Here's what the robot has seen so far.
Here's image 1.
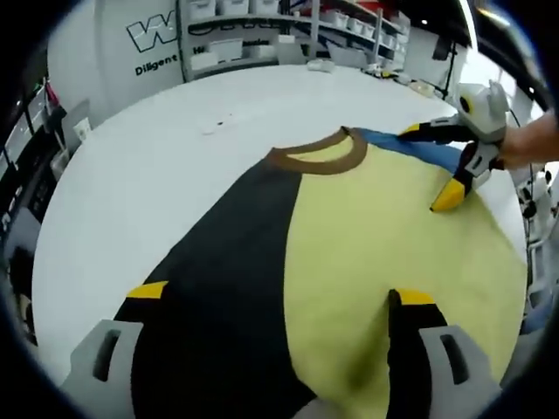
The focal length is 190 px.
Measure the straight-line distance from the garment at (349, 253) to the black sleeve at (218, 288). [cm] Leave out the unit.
9.6

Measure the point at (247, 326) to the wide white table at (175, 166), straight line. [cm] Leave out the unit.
19.2

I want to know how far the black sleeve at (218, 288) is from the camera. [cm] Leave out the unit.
10.9

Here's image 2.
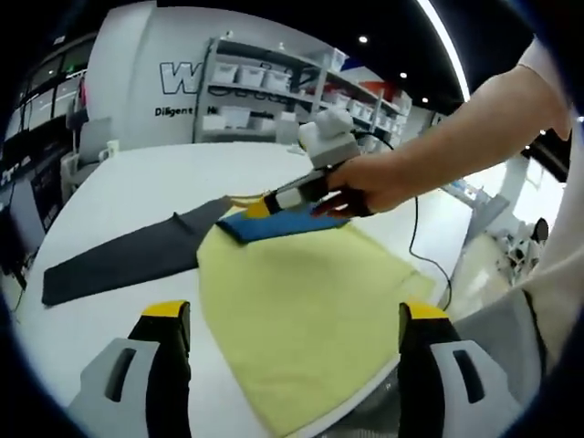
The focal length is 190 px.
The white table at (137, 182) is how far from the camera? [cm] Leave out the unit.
41.5

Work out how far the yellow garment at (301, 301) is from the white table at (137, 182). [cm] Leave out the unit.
54.1

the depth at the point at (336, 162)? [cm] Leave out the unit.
23.5

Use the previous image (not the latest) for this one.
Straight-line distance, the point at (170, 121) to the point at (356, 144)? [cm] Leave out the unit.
33.9

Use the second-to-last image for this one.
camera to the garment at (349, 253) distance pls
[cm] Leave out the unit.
12.9

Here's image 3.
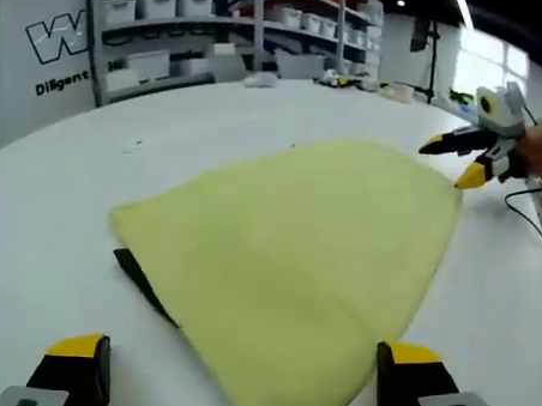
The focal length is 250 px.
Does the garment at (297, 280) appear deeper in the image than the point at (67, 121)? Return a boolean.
false

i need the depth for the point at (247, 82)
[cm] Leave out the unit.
90.7

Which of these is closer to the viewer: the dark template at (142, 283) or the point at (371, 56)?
dark template at (142, 283)

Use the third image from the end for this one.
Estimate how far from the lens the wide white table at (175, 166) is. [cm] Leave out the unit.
19.4

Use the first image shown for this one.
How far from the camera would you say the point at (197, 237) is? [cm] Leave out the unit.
13.3

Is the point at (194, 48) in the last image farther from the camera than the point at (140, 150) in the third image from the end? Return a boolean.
true

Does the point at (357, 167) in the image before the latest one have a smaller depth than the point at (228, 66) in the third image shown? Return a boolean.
true

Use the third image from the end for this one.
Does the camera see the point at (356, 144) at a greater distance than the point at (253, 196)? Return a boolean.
true

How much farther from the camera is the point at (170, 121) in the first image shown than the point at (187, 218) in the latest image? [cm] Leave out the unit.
9.2

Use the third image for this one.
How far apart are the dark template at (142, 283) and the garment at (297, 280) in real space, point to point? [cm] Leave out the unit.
9.9

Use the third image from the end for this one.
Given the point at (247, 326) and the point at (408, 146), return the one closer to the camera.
point at (247, 326)

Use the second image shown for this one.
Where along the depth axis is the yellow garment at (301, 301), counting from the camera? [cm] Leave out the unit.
23.7

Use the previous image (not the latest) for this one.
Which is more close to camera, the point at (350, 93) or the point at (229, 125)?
point at (229, 125)

